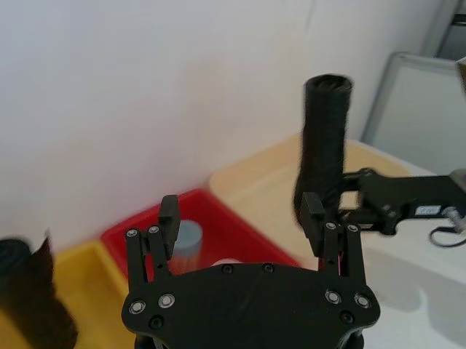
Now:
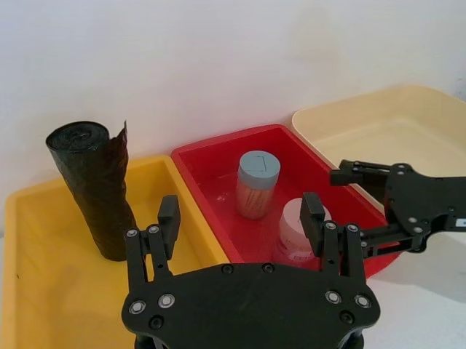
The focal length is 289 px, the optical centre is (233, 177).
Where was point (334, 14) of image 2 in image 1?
[226, 95]
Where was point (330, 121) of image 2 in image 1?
[244, 174]
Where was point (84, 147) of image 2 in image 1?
[7, 267]
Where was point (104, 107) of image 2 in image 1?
[24, 212]
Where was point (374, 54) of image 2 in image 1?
[268, 116]
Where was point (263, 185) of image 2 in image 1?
[190, 252]
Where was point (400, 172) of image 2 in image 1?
moved
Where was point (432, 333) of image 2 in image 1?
out of view
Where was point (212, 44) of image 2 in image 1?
[123, 139]
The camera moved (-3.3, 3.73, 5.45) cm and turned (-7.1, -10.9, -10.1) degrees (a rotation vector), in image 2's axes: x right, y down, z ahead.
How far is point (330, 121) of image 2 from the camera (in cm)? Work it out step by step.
Match in image 1: (244, 174)
Lens distortion: small
With the camera's turn undone = (244, 174) rotated by (7.1, 10.9, 10.1) degrees = (304, 145)
Shift in x = 304 − 330 = -26 px
Pixels from centre = 304 − 233 = 71 px
Depth = (focal length × move right − pixels from centre × move ahead) / shift = (289 × (-3.3) − 71 × 5.45) / (-26) = (-953.7 − 386.95) / (-26) = -1340.65 / (-26) = 51.6 cm
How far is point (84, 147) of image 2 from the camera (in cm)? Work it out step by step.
Match in image 1: (7, 267)
Lens distortion: small
With the camera's turn undone = (7, 267) rotated by (7.1, 10.9, 10.1) degrees = (81, 190)
Shift in y = 190 − 147 = 43 px
Pixels from centre = 190 − 177 = 13 px
Depth = (focal length × move down − pixels from centre × move ahead) / shift = (289 × 3.73 − 13 × 5.45) / 43 = (1077.97 − 70.85) / 43 = 1007.12 / 43 = 23.4 cm
